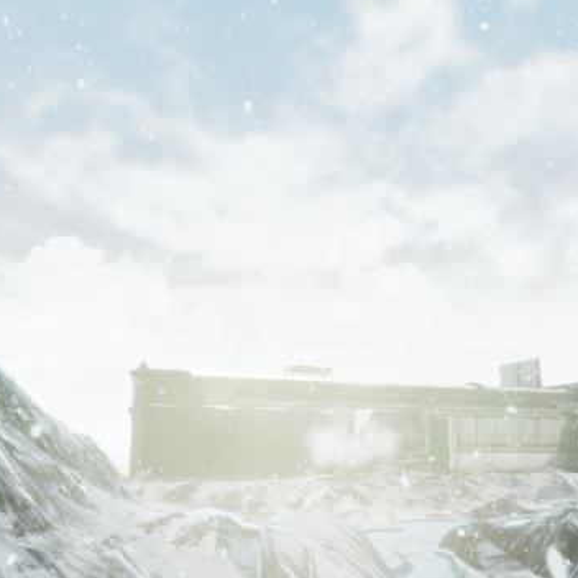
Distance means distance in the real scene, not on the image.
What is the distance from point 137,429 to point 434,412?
45.4 feet

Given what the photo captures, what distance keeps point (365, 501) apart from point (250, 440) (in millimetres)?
6208

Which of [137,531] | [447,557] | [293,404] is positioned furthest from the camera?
[293,404]

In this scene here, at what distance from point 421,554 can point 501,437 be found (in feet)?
49.1

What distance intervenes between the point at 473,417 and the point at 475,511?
9241 millimetres

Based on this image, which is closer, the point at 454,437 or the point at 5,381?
the point at 5,381

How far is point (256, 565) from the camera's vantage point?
6.30 meters

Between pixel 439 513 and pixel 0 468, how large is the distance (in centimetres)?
1441

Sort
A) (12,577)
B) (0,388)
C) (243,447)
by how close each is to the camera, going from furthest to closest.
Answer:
(243,447), (0,388), (12,577)

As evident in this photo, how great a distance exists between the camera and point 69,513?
261 inches

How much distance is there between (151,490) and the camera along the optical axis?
50.1 ft

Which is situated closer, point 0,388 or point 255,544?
point 255,544

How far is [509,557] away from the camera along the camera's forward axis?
9.36 m

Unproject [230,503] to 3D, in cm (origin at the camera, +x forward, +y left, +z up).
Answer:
(1416, 167, -619)

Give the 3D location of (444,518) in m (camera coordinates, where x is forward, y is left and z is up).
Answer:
(15.69, -4.97, -7.39)

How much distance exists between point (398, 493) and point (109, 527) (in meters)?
12.9

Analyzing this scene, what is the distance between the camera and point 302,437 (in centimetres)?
2148

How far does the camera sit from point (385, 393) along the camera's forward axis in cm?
2579

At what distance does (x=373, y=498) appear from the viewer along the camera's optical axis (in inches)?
653

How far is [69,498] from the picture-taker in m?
7.07

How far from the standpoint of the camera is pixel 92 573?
498 cm

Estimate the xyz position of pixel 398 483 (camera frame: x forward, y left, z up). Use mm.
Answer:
(18022, -3966, -7143)

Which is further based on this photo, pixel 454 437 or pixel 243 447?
pixel 454 437
